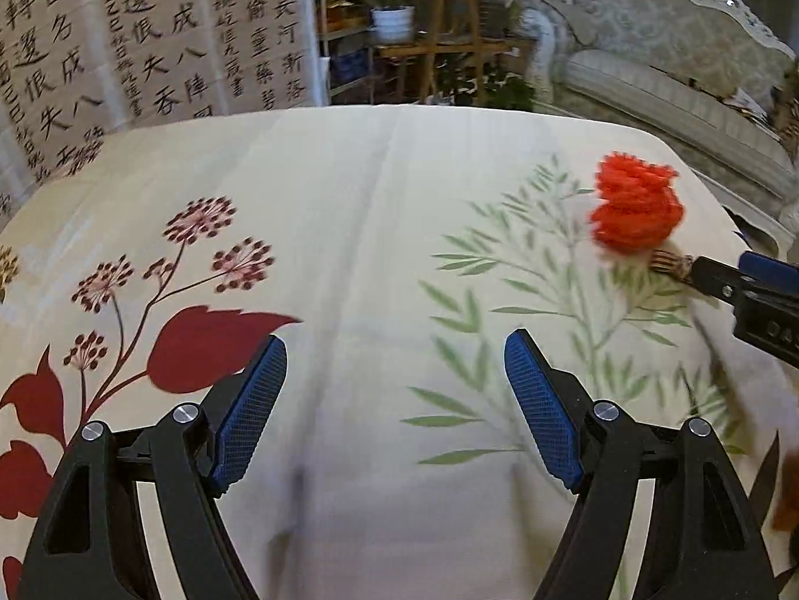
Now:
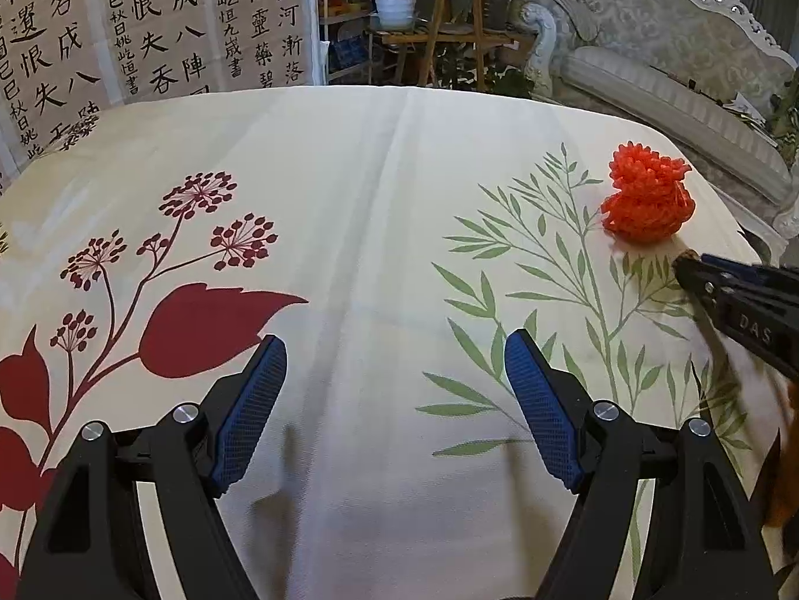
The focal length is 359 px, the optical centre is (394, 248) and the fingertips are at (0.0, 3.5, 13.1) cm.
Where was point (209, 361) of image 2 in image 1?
[213, 376]
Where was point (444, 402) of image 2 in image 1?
[429, 414]
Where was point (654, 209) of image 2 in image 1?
[642, 218]
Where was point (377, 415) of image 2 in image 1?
[365, 427]
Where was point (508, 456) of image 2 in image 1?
[491, 465]
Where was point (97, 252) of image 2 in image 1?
[106, 276]
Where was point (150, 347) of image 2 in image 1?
[157, 365]
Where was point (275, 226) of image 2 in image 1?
[271, 249]
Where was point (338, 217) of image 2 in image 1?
[331, 239]
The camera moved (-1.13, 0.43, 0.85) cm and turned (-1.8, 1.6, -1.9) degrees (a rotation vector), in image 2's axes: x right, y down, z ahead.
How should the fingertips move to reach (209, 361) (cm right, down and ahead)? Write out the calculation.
Match in image 1: (213, 376)
Lens distortion: too large to triangulate
Depth by eye ≈ 13.5 cm
Right of the camera ≈ -8.0 cm
Down from the camera ≈ 4.9 cm
Offset = (right, down, depth) − fingertips = (-8.0, 4.9, 13.5) − (0.0, 3.5, 13.1) = (-8.0, 1.4, 0.4) cm
Between the fingers? no
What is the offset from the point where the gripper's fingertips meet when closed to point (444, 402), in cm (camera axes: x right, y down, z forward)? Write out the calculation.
Match in image 1: (429, 414)
Lens distortion: small
Corrected for the turn = (429, 414) rotated by (1.8, -1.6, 1.9) degrees = (413, 401)
Disparity in x = 413 − 444 = -31 px
Pixels from centre = 413 − 394 = 19 px
Depth = (focal length × move right − pixels from centre × move ahead) / disparity = (359 × (-1.13) − 19 × 0.85) / (-31) = (-405.67 − 16.15) / (-31) = -421.82 / (-31) = 13.6 cm
Right of the camera ≈ 2.0 cm
Down from the camera ≈ 6.3 cm
Offset = (right, down, depth) − fingertips = (2.0, 6.3, 13.6) − (0.0, 3.5, 13.1) = (2.0, 2.8, 0.5) cm
Between the fingers? no
